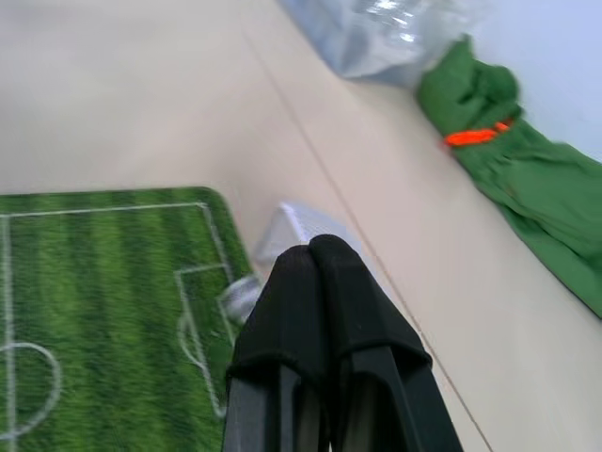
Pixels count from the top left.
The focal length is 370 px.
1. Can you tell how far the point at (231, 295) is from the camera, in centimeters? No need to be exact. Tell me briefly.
The point at (231, 295) sits 21 centimeters from the camera.
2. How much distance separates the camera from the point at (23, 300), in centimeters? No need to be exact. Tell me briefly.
The point at (23, 300) appears at a camera distance of 18 centimeters.
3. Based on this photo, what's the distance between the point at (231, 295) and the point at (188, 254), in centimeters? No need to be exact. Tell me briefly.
distance from the point at (231, 295) to the point at (188, 254) is roughly 4 centimeters
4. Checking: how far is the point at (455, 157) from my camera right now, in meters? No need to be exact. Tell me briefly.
From where the picture was taken, the point at (455, 157) is about 0.49 meters away.
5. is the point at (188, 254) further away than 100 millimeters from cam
yes
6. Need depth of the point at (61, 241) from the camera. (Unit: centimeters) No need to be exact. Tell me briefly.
The camera is separated from the point at (61, 241) by 20 centimeters.
